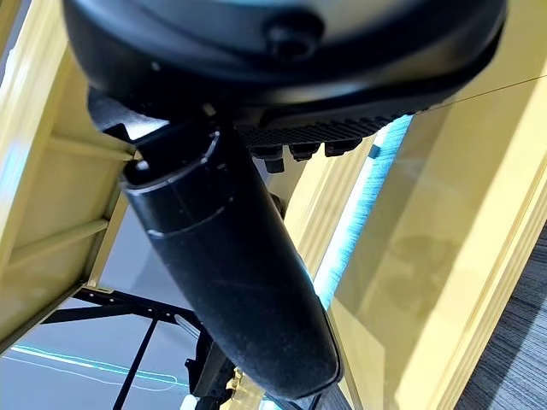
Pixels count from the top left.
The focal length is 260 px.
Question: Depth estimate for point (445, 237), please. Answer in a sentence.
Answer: I'd estimate 57.8 centimeters.

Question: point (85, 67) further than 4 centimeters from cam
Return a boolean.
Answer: True

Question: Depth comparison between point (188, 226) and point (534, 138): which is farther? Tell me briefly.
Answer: Looks like point (534, 138).

